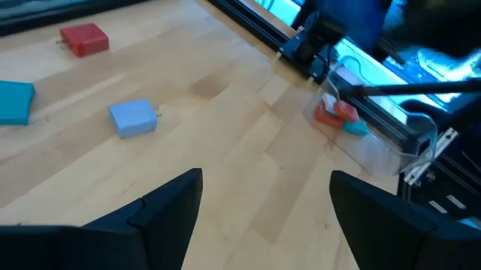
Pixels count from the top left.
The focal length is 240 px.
If the robot pushed the teal block near (17, 92) sideways toward the light blue rectangular block near (132, 113), would it push to the left or right, as seen by the camera?
Answer:
right
After the wrist spins the camera half a turn around its viewing axis, where would the teal block near (17, 92) be relative to the light blue rectangular block near (132, 113): left or right?
Answer:
right
Sweeping a ruler's edge bottom-to-top across the picture, which object does it meet first, the red block near (86, 40) or the teal block near (17, 92)?
Answer:
the teal block
